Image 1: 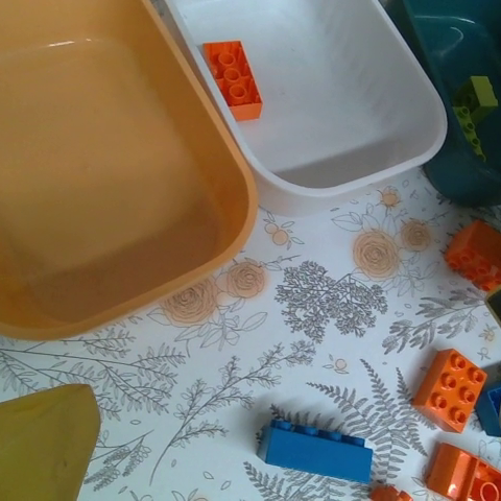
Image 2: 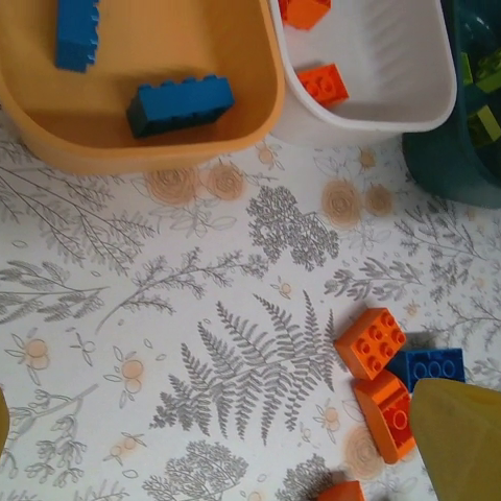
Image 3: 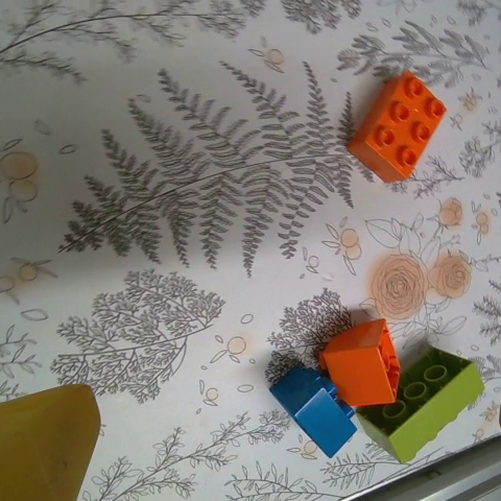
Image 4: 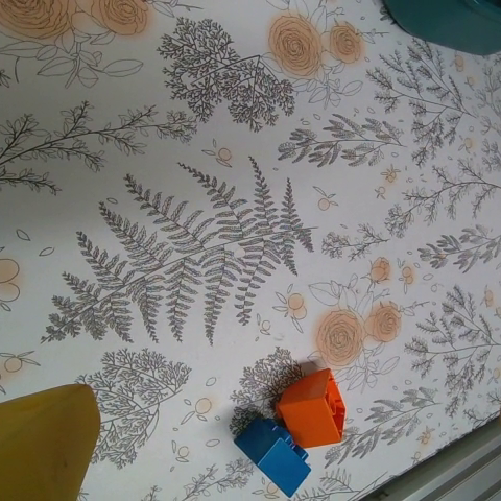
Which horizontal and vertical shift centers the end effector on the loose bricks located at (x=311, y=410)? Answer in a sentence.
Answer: You point straight at the loose bricks located at (x=311, y=410) after moving 0.9 cm right and 11.2 cm down.
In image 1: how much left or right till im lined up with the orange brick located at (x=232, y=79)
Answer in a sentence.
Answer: To line the gripper up with the orange brick located at (x=232, y=79), it needs to move 5.0 cm left.
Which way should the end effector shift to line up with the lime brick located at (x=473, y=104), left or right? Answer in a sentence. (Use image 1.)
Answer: For alignment with the lime brick located at (x=473, y=104), the direction of travel is right.
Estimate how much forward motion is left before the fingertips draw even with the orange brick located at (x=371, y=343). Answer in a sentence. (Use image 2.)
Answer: Measured along the approach axis, the fingertips are short of the orange brick located at (x=371, y=343) by 17.3 cm.
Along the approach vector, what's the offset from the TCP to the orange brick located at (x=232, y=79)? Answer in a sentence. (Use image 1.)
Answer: The forward offset of the orange brick located at (x=232, y=79) from the gripper's fingertips along the approach axis is 28.2 cm.
